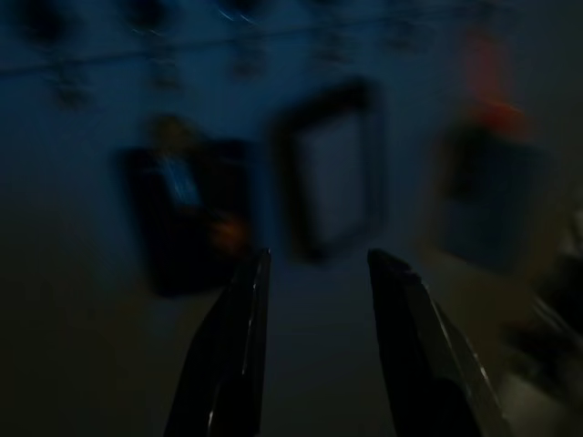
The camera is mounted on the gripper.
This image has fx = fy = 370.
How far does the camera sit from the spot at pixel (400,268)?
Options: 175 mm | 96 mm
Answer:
96 mm
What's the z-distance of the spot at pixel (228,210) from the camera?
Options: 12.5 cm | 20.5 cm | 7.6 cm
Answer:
20.5 cm
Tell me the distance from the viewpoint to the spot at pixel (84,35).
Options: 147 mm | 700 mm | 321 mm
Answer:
147 mm
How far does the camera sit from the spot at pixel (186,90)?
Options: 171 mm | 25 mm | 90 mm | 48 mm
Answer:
171 mm
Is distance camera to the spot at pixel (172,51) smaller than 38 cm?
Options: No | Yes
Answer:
Yes
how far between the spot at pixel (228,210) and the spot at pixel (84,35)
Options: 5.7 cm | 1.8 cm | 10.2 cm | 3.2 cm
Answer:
10.2 cm
